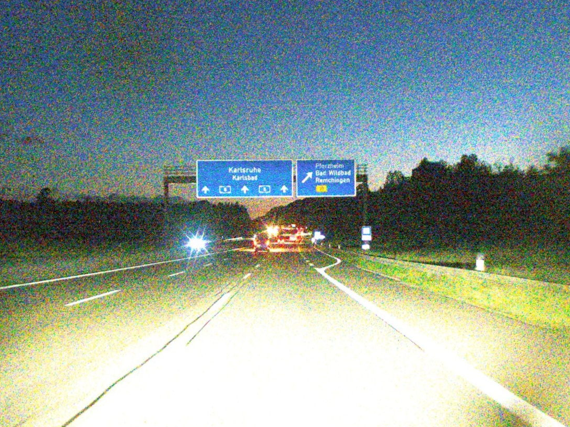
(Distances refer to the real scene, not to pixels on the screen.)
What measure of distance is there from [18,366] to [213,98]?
235 feet

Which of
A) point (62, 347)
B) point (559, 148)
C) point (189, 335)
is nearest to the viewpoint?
point (62, 347)

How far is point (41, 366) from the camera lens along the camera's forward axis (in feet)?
32.7

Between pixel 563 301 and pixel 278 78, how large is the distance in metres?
65.1

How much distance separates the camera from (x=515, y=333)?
14.5 metres

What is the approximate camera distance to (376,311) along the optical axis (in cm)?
1839

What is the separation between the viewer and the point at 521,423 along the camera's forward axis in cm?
704

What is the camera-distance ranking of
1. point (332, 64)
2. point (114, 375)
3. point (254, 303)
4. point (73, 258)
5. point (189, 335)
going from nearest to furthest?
point (114, 375) → point (189, 335) → point (254, 303) → point (73, 258) → point (332, 64)

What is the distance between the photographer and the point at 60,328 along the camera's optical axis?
46.5 ft

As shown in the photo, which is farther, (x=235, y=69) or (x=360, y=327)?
(x=235, y=69)

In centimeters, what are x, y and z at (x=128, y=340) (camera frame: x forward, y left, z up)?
(1255, 234, -181)

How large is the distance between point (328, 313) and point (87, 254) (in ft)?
93.0

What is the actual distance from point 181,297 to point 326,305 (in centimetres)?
437

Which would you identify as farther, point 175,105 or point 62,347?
point 175,105

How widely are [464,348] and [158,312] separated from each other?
7.41m

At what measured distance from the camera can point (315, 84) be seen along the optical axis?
8029 cm

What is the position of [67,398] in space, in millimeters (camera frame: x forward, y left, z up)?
(7961, 2057, -1672)

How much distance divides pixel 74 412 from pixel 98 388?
1186 mm

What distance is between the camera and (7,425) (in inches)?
268

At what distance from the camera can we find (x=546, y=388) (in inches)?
353

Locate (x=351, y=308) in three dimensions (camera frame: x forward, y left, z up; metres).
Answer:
(19.21, -1.51, -2.07)

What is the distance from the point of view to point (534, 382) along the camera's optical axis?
9197mm

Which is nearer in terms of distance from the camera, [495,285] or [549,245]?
[495,285]
